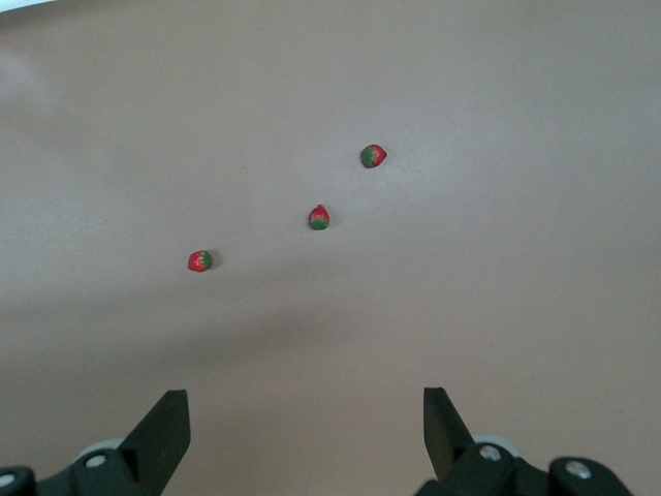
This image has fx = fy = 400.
Please report the distance between the lens and the spot at x=623, y=112.
Approximately 59.3 centimeters.
Does the gap between the lens and the spot at x=389, y=39 exceed 80 centimeters? (yes/no)
No.
checking depth order, the spot at x=521, y=460 or the spot at x=549, y=55 nearer the camera?
The spot at x=521, y=460.
Between the spot at x=477, y=61 and the spot at x=22, y=73, how far is it?
Approximately 67.5 centimeters.
The spot at x=329, y=334 — depth?
Approximately 63.3 centimeters.
Estimate the distance that separates the spot at x=623, y=112 and the spot at x=329, y=334.
Approximately 55.7 centimeters.
Where along the depth axis is the spot at x=477, y=61, counting from the camera?
Approximately 58.6 centimeters.
